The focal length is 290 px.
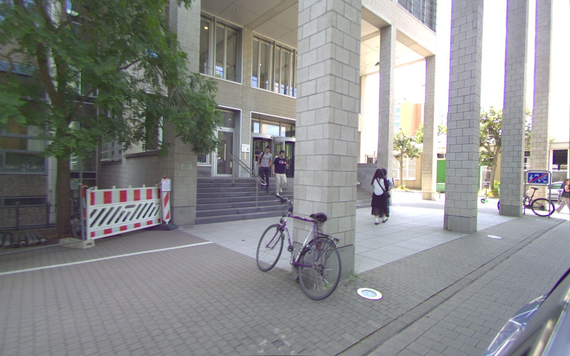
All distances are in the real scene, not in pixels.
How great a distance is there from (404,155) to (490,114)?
11.8m

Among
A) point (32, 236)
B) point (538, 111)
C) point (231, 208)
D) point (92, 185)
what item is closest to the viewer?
point (32, 236)

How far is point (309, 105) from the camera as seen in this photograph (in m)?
4.07

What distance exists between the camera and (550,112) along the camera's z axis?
14386 mm

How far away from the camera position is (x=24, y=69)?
3745 mm

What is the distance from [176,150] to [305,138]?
4.96m

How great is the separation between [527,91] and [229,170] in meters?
13.2

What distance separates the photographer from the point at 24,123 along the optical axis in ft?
11.8

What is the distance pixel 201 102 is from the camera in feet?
21.4

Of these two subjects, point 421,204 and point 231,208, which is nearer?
point 231,208

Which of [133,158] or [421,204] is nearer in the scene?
[133,158]

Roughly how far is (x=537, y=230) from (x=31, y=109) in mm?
11352

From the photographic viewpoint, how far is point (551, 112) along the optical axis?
14.5 m

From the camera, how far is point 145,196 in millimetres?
7114

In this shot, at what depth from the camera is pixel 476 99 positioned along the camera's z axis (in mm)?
7416

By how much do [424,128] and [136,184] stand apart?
16.9m

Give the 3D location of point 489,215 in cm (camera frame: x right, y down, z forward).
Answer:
(756, 144, 1068)

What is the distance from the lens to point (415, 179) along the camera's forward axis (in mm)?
35010

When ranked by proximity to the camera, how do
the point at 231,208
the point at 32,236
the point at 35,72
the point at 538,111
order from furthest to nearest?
the point at 538,111
the point at 231,208
the point at 32,236
the point at 35,72

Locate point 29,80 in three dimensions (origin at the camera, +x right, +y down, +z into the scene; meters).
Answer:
(-3.69, -1.32, 4.31)

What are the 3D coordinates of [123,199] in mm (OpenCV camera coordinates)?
(-3476, 526, 6488)

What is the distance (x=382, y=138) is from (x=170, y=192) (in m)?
11.2

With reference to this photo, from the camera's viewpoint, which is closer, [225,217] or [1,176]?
[225,217]
